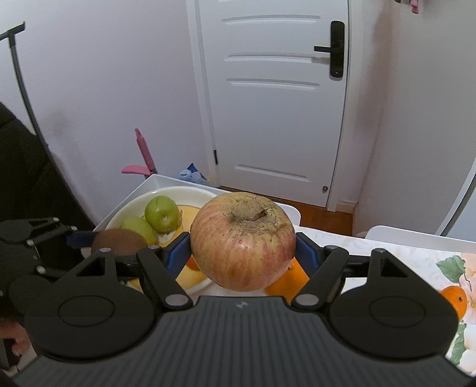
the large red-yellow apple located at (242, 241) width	2.4 inches.
